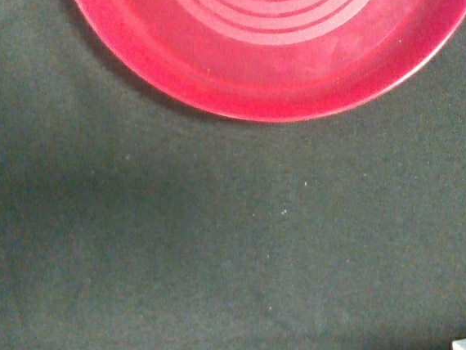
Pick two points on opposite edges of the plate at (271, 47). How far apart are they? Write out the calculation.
Physical size ≈ 14.6 cm
Edge pixels: (101, 39), (447, 39)
Size in the image = 447 - 101 = 346 px
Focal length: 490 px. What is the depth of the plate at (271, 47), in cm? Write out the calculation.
Depth = focal length × physical size / size in the image = 490 × 14.6 / 346 = 20.7 cm
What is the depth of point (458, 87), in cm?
22.8
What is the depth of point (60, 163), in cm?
23.1
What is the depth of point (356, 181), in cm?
23.0
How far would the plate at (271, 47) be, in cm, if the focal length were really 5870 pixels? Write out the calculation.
Depth = focal length × physical size / size in the image = 5870 × 14.6 / 346 = 247.7 cm
